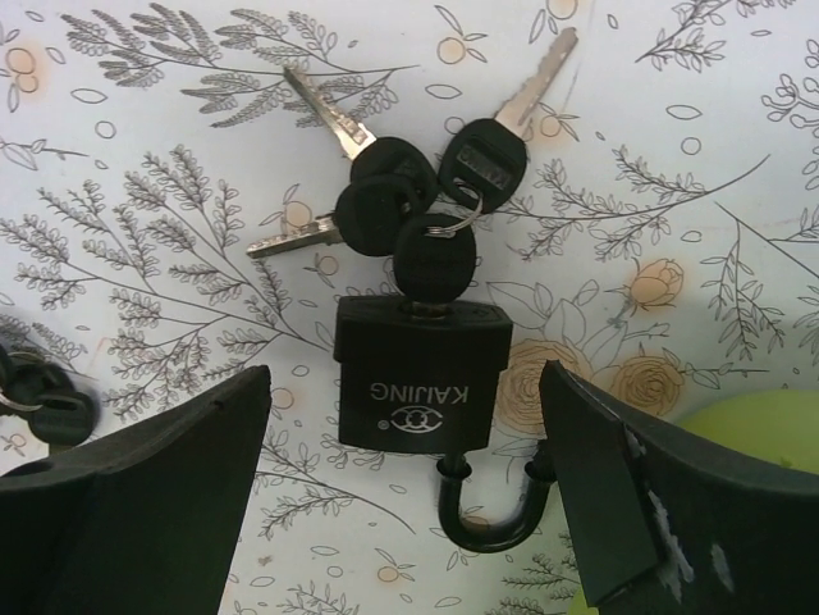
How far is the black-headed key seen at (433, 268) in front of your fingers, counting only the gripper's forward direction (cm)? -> About 3.1 cm.
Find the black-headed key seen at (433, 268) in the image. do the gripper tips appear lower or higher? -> Lower.
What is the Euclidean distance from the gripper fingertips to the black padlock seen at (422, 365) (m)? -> About 0.010 m.
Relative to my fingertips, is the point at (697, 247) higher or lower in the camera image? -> Higher.
